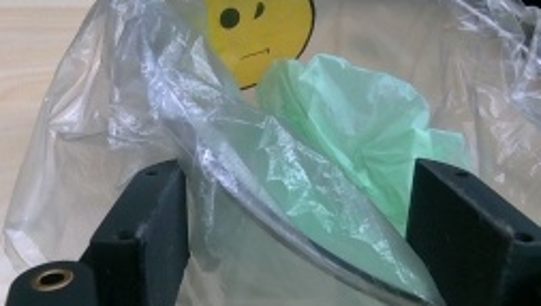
I'm trying to tell which is farther from the camera, point x=347, y=138 or point x=242, y=266. Tell me briefly.
Point x=347, y=138 is deeper.
Which lies at a shorter distance from the camera: point x=174, y=127 or point x=270, y=5? Tell me briefly.
Should be point x=174, y=127.
Has the crumpled green bag seen at x=362, y=120 got more than 100 mm of space between it and the camera?
Yes.
